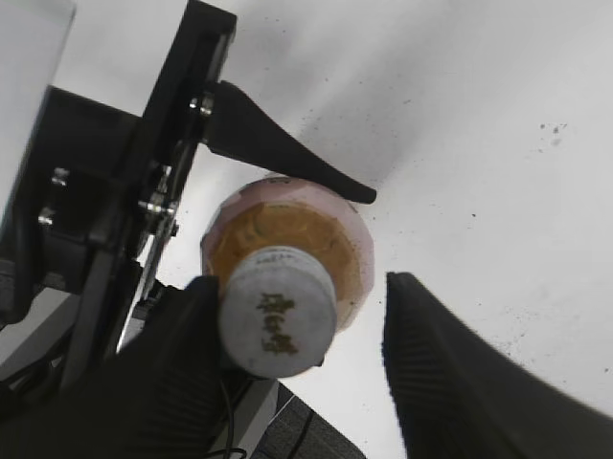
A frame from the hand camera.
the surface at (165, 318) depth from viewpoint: 9cm
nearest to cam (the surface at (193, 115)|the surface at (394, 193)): The surface at (193, 115)
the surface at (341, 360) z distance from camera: 34cm
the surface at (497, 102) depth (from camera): 31cm
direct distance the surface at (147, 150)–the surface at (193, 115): 2cm
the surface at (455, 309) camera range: 33cm
